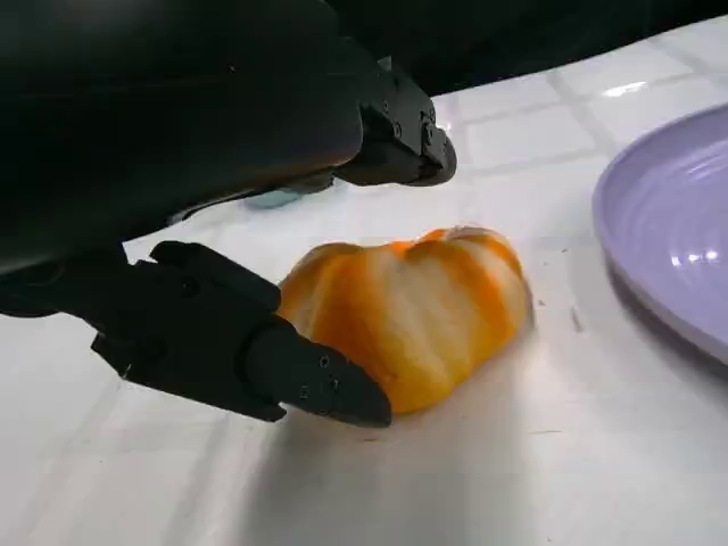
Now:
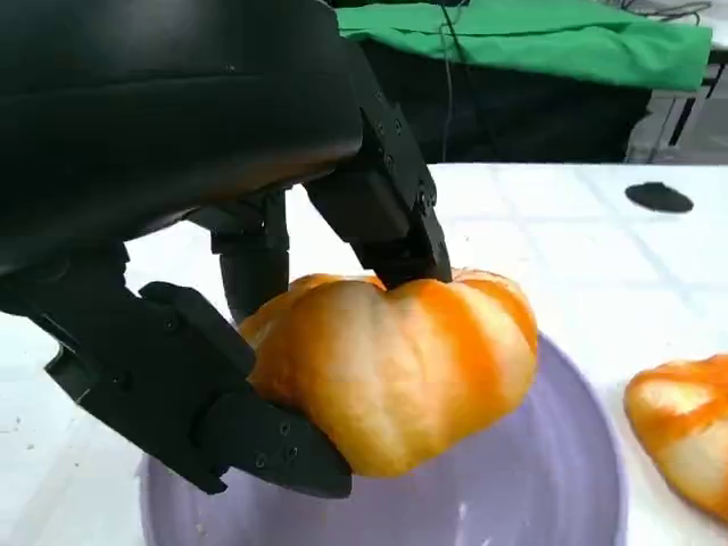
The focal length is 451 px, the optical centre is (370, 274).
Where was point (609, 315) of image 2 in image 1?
out of view
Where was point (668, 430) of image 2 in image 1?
out of view
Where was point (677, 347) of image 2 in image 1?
out of view
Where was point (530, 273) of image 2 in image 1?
out of view
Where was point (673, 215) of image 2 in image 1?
out of view
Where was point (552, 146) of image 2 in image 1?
out of view
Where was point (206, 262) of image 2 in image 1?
[493, 163]
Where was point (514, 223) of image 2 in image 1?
out of view
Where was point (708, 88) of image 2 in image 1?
out of view
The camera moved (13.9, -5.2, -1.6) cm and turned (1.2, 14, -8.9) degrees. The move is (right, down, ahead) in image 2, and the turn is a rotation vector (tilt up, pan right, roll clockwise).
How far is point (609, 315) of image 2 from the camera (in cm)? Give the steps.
In image 1: out of view, so can't triangulate
Estimated depth ≈ 29.0 cm
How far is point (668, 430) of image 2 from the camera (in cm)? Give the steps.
In image 1: out of view, so can't triangulate
Estimated depth ≈ 19.6 cm
